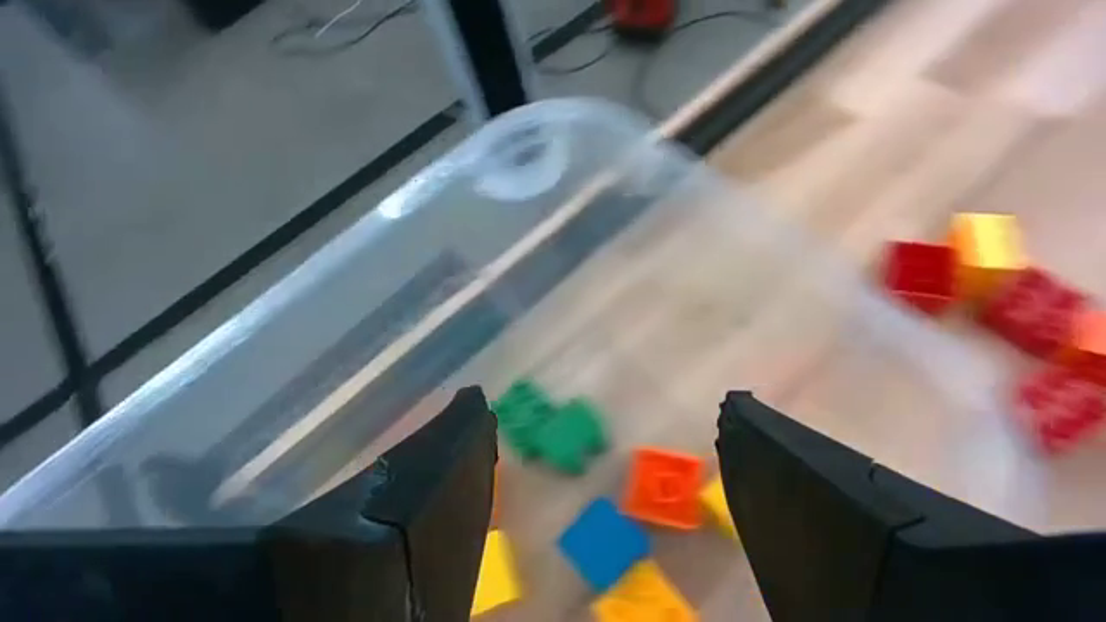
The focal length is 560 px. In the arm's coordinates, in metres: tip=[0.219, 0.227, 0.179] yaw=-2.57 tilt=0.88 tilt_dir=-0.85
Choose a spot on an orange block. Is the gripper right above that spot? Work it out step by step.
Orange block: at (666, 472)
Where the gripper would land: (646, 534)
Error right in the image ≈ 0.011 m
Error up in the image ≈ 0.026 m
Image right, in the arm's axes = (cos(yaw), sin(yaw)) = (cos(-2.57), sin(-2.57)) = (-0.841, -0.541)
Image up, in the arm's axes = (-sin(yaw), cos(yaw)) = (0.541, -0.841)
Move = error right × image right + error up × image up = 0.011 × (-0.841, -0.541) + 0.026 × (0.541, -0.841) = (0.005, -0.028) m
Goal = tip + move = (0.219, 0.227) + (0.005, -0.028) = (0.224, 0.199) m
Length of the move = √(0.005² + (-0.028)²) = 0.028 m
Lined up (within 0.02 m)? 0.028 ≥ 0.02, so no
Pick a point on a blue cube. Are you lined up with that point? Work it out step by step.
Blue cube: at (605, 541)
Where the gripper would land: (646, 534)
Error right in the image ≈ -0.018 m
Error up in the image ≈ -0.003 m
Image right, in the arm's axes = (cos(yaw), sin(yaw)) = (cos(-2.57), sin(-2.57)) = (-0.841, -0.541)
Image up, in the arm's axes = (-sin(yaw), cos(yaw)) = (0.541, -0.841)
Move = error right × image right + error up × image up = -0.018 × (-0.841, -0.541) + (-0.003) × (0.541, -0.841) = (0.014, 0.012) m
Goal = tip + move = (0.219, 0.227) + (0.014, 0.012) = (0.233, 0.239) m
Length of the move = √(0.014² + 0.012²) = 0.018 m
Lined up (within 0.02 m)? 0.018 < 0.02, so yes
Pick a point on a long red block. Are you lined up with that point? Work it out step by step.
Long red block: at (920, 265)
Where the gripper would land: (646, 534)
Error right in the image ≈ 0.147 m
Error up in the image ≈ 0.124 m
Image right, in the arm's axes = (cos(yaw), sin(yaw)) = (cos(-2.57), sin(-2.57)) = (-0.841, -0.541)
Image up, in the arm's axes = (-sin(yaw), cos(yaw)) = (0.541, -0.841)
Move = error right × image right + error up × image up = 0.147 × (-0.841, -0.541) + 0.124 × (0.541, -0.841) = (-0.057, -0.184) m
Goal = tip + move = (0.219, 0.227) + (-0.057, -0.184) = (0.162, 0.043) m
Length of the move = √((-0.057)² + (-0.184)²) = 0.193 m
Lined up (within 0.02 m)? 0.193 ≥ 0.02, so no
